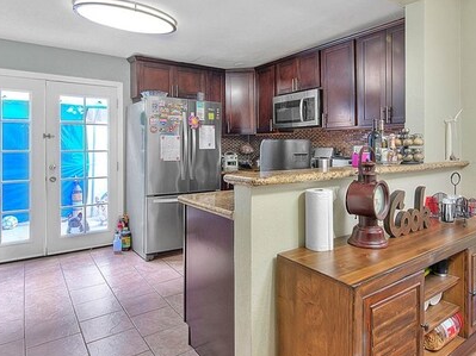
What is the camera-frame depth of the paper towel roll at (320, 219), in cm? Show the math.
Opposite edges: (319, 188), (319, 251)
Real size parallel to the image plane ≈ 30.0 cm
Apparent size = 251 - 188 = 63 px
Focal length ≈ 320 px
Distance from the camera = focal length × real size / apparent size = 320 × 30.0 / 63 = 152.4 cm
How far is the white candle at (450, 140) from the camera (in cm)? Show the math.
Opposite edges: (448, 120), (449, 160)
Real size parallel to the image plane ≈ 31.0 cm
Apparent size = √((449 - 448)² + (160 - 120)²) = 40 px
Distance from the camera = focal length × real size / apparent size = 320 × 31.0 / 40 = 248.0 cm
